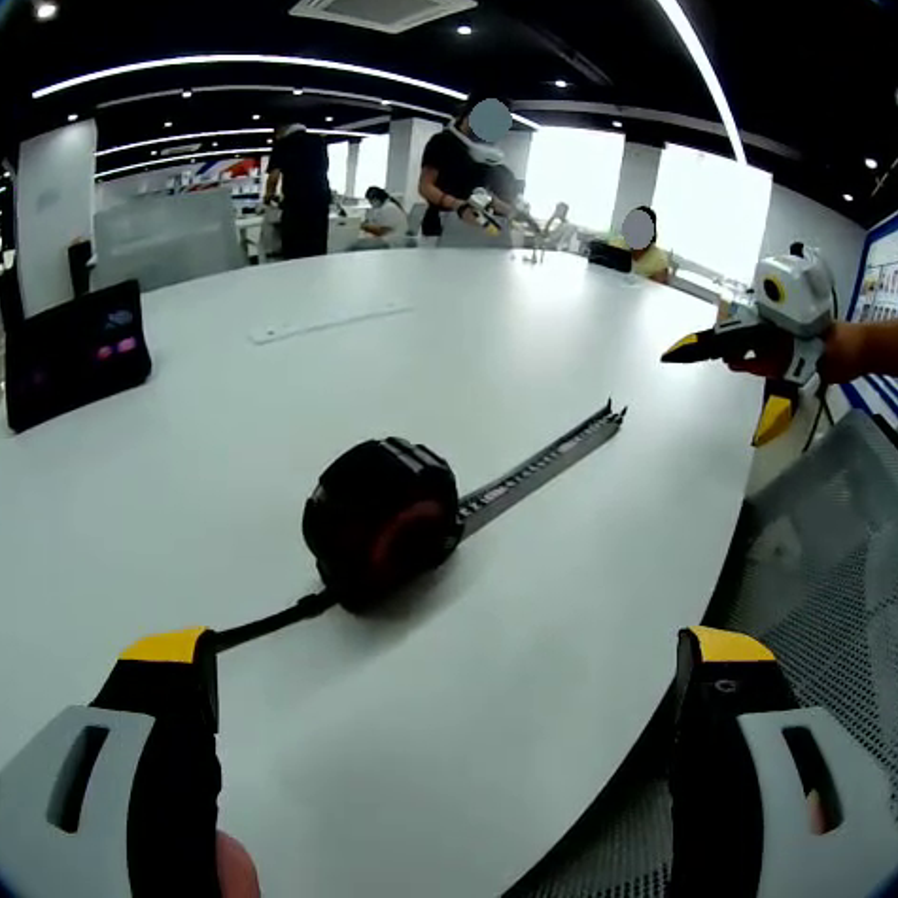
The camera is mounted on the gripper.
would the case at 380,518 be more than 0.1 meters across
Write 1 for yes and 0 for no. 0
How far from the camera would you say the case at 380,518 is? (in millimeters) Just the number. 177
